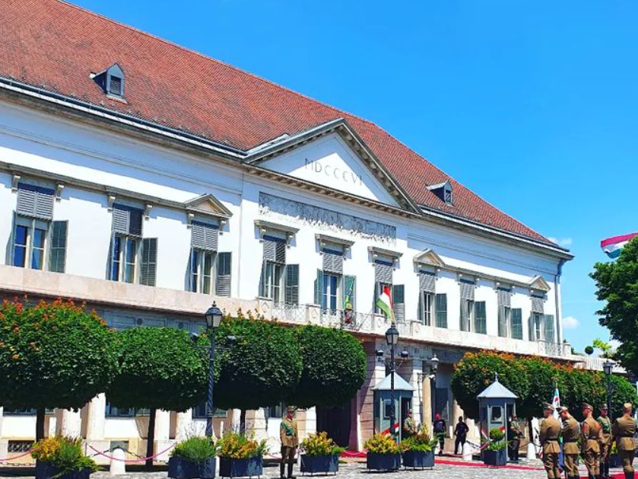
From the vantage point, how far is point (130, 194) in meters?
29.6

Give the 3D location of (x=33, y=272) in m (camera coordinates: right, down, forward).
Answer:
(-8.61, 0.99, 25.97)

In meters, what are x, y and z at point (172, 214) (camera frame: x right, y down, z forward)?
(-5.25, -0.90, 30.88)

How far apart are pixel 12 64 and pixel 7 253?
6273 mm

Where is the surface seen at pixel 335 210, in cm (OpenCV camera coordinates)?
(72, -124, 3697)

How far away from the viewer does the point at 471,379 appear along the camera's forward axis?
33.4 m

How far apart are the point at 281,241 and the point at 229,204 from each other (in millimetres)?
3027

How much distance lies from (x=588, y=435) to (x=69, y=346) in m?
12.0

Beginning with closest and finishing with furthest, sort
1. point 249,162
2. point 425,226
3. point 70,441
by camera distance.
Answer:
point 70,441 < point 249,162 < point 425,226

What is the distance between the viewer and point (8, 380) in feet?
66.3

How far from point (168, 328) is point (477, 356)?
15.1m

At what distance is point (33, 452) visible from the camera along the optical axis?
694 inches

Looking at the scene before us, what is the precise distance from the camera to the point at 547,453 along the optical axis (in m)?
15.9

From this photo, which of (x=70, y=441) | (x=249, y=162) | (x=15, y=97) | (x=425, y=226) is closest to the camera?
(x=70, y=441)

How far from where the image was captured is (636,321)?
142ft

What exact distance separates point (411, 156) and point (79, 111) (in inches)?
905

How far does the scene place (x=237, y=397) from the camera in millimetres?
25024

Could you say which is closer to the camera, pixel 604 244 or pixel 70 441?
pixel 70 441

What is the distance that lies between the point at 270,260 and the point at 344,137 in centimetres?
693

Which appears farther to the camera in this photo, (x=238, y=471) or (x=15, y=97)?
(x=15, y=97)

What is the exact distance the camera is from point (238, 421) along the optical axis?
3153 centimetres

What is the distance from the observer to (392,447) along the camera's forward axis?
2330cm
